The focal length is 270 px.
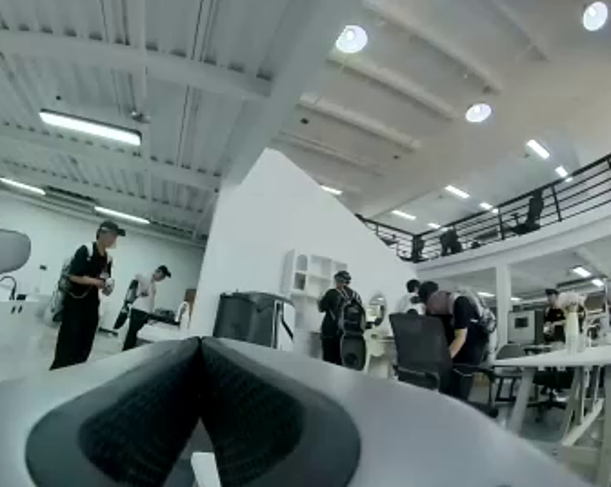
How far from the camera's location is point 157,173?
3.171 m

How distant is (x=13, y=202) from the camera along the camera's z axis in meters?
3.355

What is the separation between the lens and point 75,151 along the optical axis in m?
2.633

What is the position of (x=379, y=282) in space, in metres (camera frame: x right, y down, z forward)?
(1.278, 0.673, 4.981)

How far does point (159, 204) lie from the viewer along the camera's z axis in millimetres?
4424

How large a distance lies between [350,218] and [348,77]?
305.0 centimetres

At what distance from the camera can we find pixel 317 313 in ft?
13.278

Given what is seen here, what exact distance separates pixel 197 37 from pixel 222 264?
2302 mm

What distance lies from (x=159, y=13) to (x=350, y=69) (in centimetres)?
482.4

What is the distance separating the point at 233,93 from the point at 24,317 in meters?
3.537

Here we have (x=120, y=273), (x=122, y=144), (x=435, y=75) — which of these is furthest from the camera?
(x=435, y=75)

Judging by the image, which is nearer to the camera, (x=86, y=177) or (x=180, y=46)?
(x=180, y=46)

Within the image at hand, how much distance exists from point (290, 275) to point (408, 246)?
16.513 ft

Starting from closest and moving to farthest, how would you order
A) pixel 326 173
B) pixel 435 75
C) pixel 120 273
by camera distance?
pixel 120 273, pixel 435 75, pixel 326 173

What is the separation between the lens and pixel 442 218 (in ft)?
25.741

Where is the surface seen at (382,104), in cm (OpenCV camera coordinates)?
(194.5, -311.7, 613.9)

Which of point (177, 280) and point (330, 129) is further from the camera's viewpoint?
point (330, 129)

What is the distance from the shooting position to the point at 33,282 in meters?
3.482

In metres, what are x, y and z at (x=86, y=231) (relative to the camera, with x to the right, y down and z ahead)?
(-4.231, -0.132, 4.221)

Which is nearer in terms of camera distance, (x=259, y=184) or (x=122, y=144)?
(x=122, y=144)

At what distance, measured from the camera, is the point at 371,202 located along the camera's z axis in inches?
339.54

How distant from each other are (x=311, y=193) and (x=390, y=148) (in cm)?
392.7

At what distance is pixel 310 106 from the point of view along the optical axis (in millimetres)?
5962
